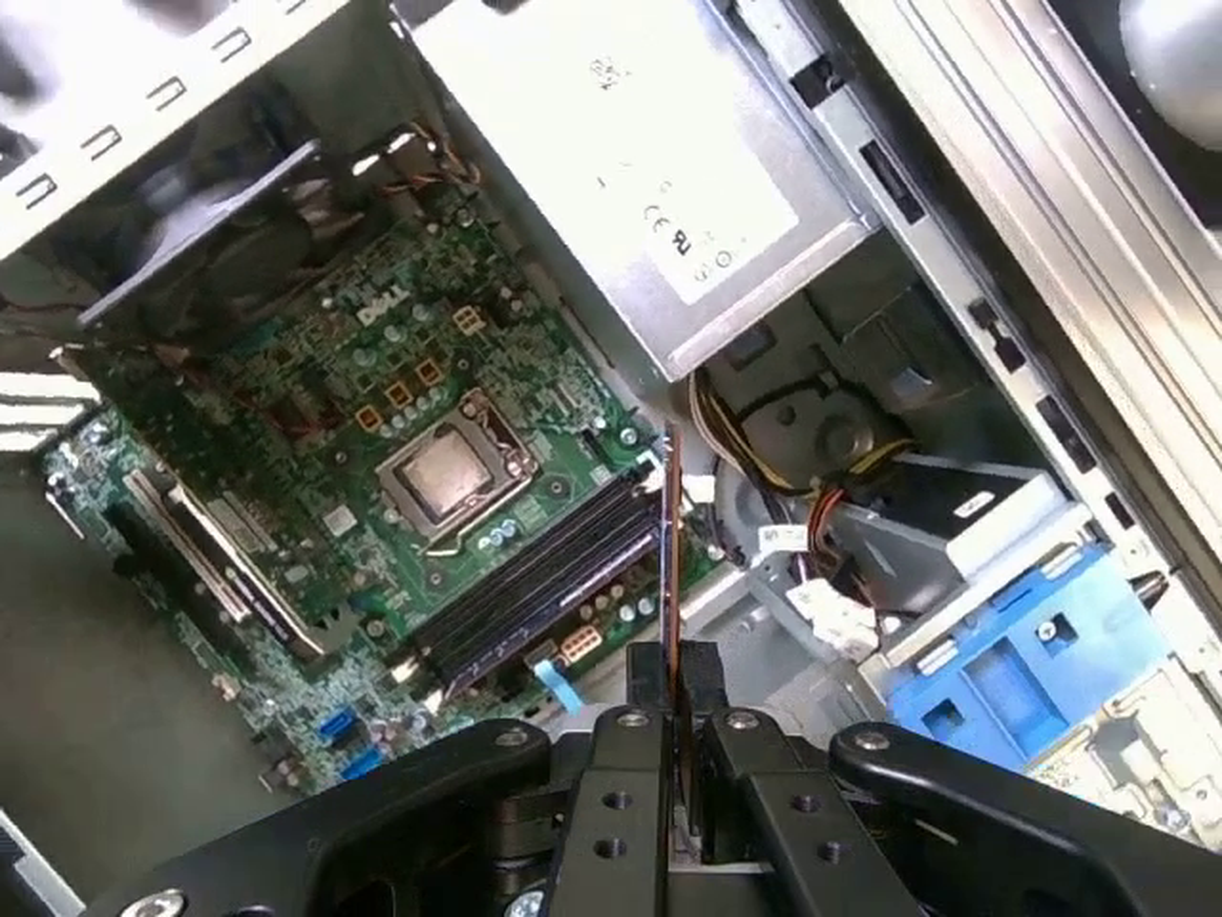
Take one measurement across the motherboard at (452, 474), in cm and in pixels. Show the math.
Real span ≈ 25.1 cm
Edge pixels: (154, 602), (621, 403)
Apparent span = sqrt((621 - 154)^2 + (602 - 403)^2) = 508 px
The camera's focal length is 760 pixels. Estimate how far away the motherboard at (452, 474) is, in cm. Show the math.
Distance = focal length * real span / apparent span = 760 * 25.1 / 508 = 37.6 cm
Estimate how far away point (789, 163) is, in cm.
22.7
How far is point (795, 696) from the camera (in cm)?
34.1
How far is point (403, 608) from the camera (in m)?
0.375
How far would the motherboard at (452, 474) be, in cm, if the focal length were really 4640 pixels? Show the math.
Distance = focal length * real span / apparent span = 4640 * 25.1 / 508 = 229.3 cm
